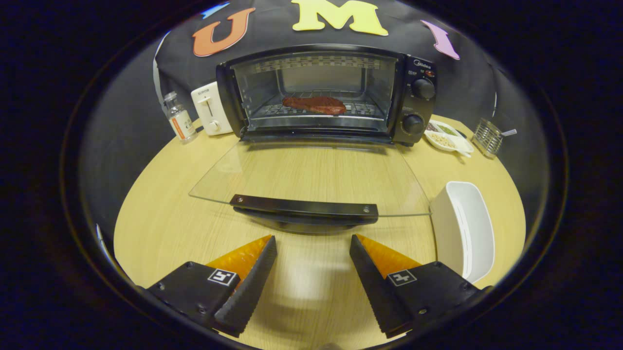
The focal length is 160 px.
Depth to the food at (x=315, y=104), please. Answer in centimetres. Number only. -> 25.4
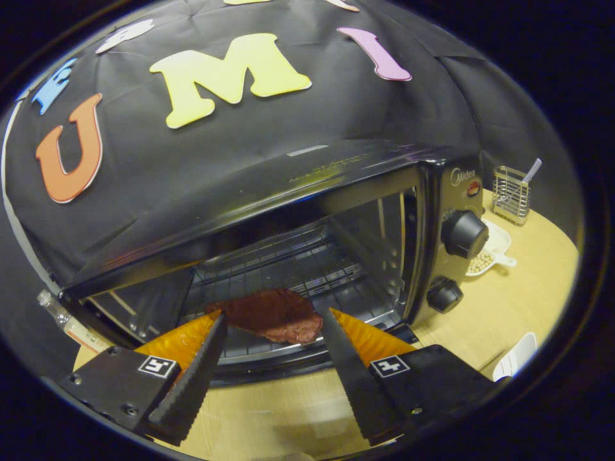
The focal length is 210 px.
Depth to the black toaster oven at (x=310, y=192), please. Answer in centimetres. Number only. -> 8.7
